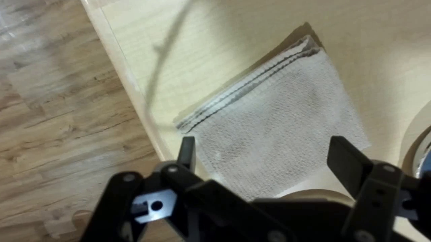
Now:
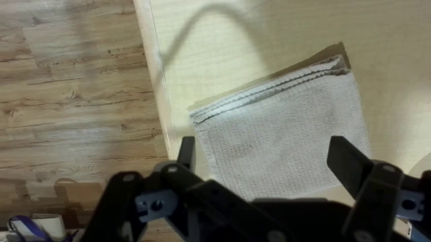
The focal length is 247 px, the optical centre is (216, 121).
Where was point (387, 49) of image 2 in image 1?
[353, 20]
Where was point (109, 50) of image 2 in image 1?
[94, 77]
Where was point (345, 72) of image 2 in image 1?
[316, 51]
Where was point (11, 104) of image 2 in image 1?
[12, 151]
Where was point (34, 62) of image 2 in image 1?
[25, 105]
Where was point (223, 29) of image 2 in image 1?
[188, 36]
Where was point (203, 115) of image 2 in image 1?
[189, 124]
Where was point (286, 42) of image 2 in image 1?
[252, 35]
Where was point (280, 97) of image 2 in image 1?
[259, 90]
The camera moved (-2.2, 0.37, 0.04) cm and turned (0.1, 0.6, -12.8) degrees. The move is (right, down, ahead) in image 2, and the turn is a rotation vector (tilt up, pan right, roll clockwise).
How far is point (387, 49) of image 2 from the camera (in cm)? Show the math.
Match in image 1: (353, 20)
Lens distortion: small
Without the rotation = (353, 20) rotated by (-0.1, -0.6, 12.8) degrees = (368, 53)
Shift in x = 368 - 387 = -19 px
Pixels from centre = 368 - 216 = 152 px
Depth = (focal length * move right - pixels from centre * move ahead) / shift = (247 * (-2.2) - 152 * 0.04) / (-19) = (-543.4 - 6.08) / (-19) = -549.48 / (-19) = 28.9 cm
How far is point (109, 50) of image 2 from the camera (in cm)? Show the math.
Match in image 1: (94, 77)
Lens distortion: small
Without the rotation = (94, 77) rotated by (-0.1, -0.6, 12.8) degrees = (104, 51)
Shift in x = 104 - 109 = -5 px, too small to triangulate
Estimated depth: about 109.8 cm
